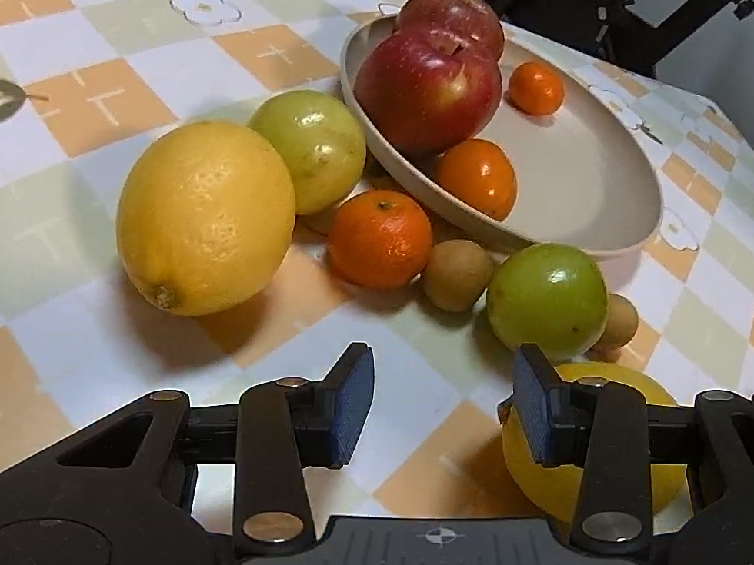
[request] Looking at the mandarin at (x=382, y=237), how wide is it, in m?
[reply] About 0.037 m, judging by the image.
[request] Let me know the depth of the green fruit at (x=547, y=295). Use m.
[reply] 0.199 m or so.
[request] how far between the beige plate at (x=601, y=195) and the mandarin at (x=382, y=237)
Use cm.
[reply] approx 17.5 cm
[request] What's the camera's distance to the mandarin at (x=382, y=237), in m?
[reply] Roughly 0.198 m.
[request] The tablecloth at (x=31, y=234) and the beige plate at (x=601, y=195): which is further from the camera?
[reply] It's the beige plate.
